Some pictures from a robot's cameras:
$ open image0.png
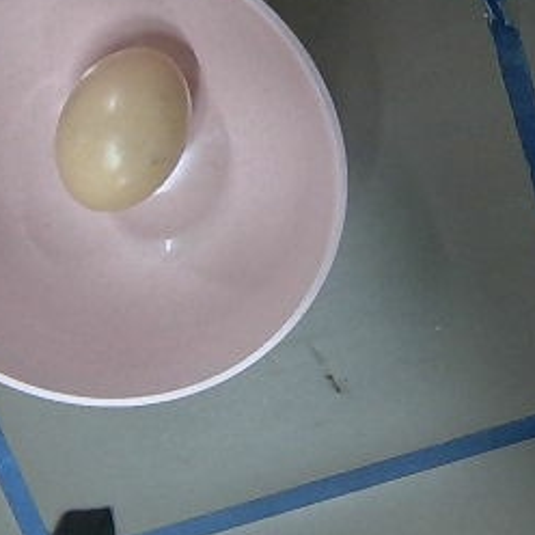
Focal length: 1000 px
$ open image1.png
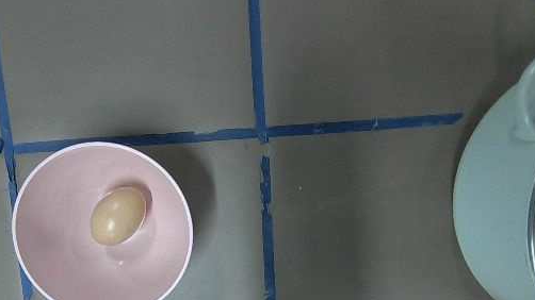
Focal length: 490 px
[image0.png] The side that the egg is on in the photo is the left.
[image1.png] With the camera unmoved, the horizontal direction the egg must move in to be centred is right.
